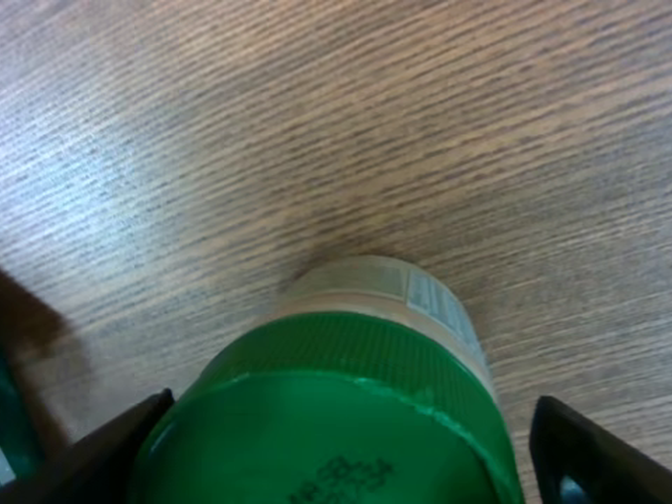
### If the image were rotated 180 degrees in its own plane, which side of the green-lidded cup near 338,412 would the green packet near 4,459 be on, left or right?
Right

### If a robot mixed up left and right and fetched what it thought was the right one of the green packet near 4,459 and the green-lidded cup near 338,412 in this image, which would it bring, the green packet near 4,459 or the green-lidded cup near 338,412?
The green packet

